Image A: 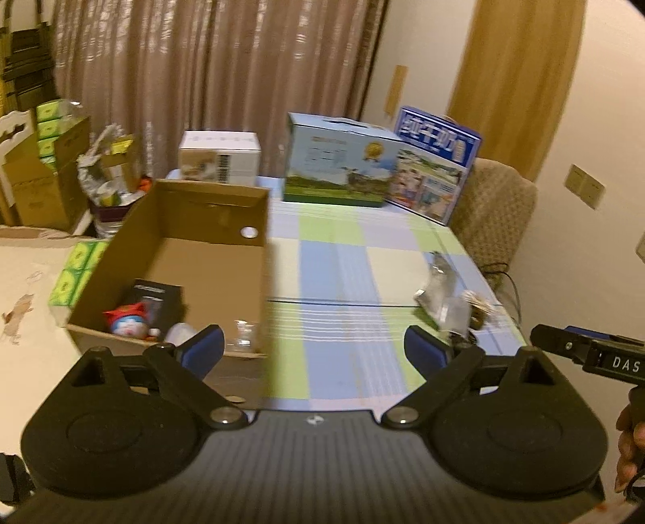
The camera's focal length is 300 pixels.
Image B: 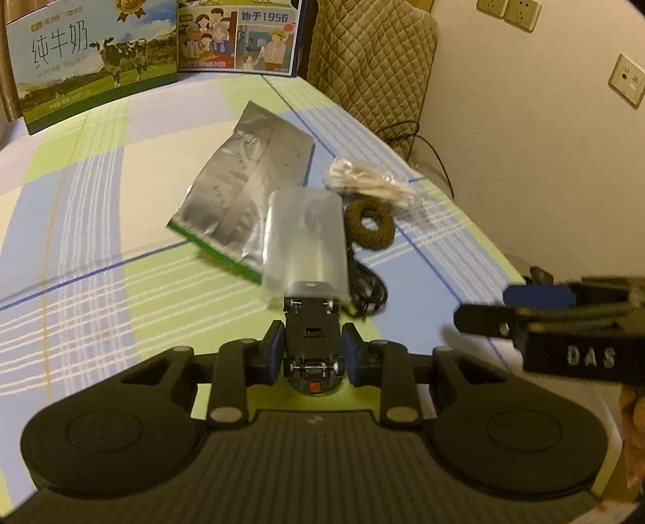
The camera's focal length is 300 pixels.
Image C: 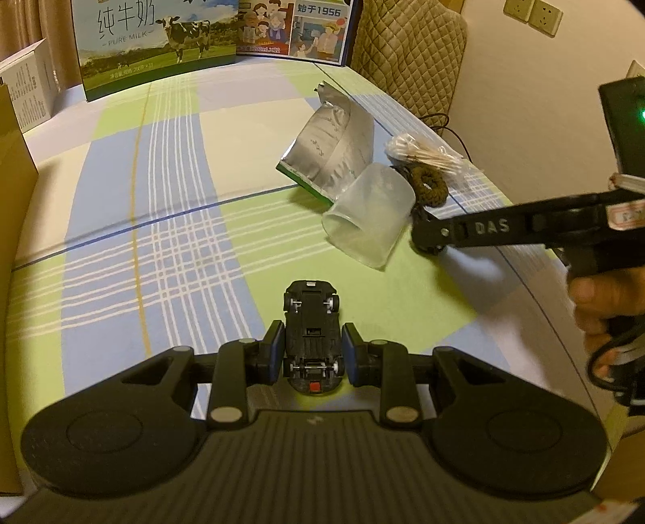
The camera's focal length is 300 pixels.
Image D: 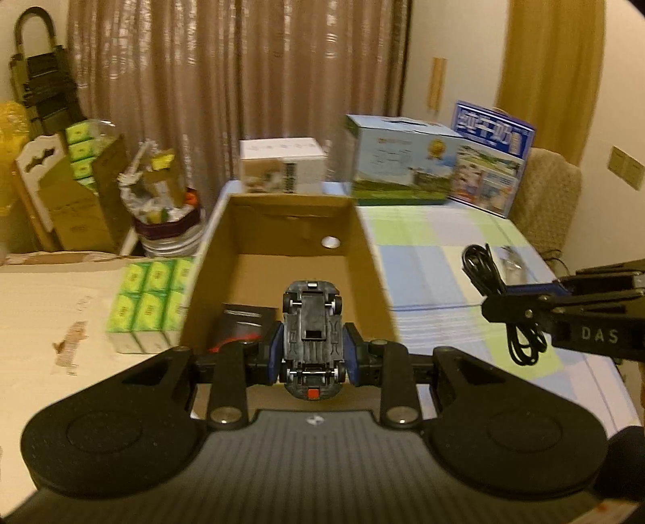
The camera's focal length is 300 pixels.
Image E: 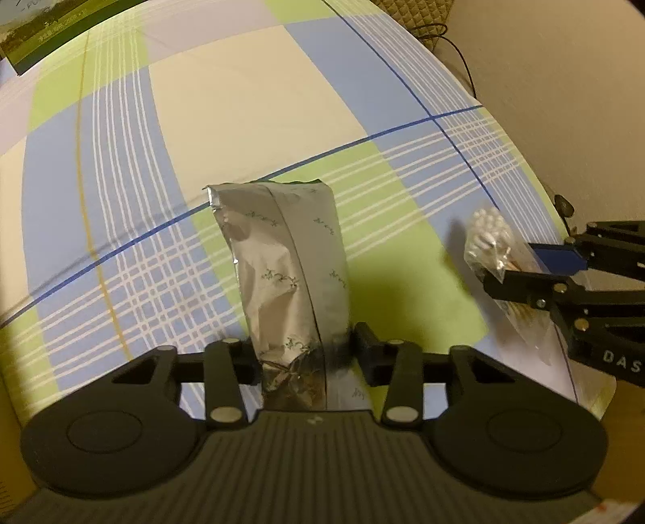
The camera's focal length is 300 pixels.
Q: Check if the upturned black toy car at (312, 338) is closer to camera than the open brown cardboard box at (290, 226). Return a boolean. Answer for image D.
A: true
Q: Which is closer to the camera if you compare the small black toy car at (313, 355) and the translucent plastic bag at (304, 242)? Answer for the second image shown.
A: the small black toy car
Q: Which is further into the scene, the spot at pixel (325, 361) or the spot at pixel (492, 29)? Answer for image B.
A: the spot at pixel (492, 29)
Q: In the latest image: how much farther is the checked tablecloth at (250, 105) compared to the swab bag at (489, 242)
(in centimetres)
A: 7.1cm
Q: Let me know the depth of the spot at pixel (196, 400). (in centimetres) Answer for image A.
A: 6.4cm
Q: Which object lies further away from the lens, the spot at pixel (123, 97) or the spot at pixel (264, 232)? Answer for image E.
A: the spot at pixel (123, 97)
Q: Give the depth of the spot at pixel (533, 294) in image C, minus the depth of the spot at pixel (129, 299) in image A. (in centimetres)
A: -13.5cm
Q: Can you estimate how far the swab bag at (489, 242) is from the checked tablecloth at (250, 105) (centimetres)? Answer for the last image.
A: 19.3cm
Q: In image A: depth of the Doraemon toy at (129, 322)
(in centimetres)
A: 26.4cm
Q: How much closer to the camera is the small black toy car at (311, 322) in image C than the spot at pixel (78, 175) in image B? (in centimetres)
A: 8.5cm
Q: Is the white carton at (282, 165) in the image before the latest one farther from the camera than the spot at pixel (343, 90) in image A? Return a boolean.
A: false
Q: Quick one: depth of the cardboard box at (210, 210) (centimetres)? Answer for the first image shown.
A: 51.2cm
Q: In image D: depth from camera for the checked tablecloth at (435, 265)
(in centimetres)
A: 56.4cm
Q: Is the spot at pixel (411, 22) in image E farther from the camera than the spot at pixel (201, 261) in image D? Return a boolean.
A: true
